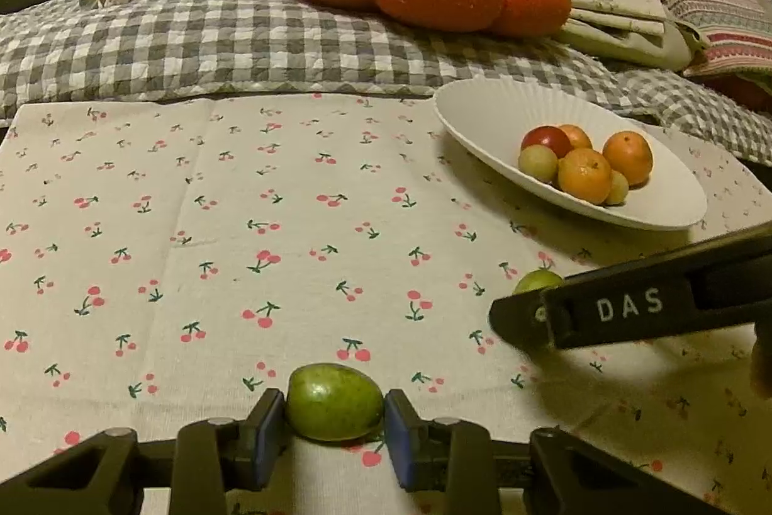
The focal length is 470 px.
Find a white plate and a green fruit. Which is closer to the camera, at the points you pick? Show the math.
White plate: at (489, 113), depth ≈ 33.2 cm
Green fruit: at (335, 402), depth ≈ 14.1 cm
Depths: 14.1 < 33.2
Closer: green fruit
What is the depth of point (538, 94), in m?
0.35
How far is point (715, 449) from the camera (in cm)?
15.2
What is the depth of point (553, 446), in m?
0.09
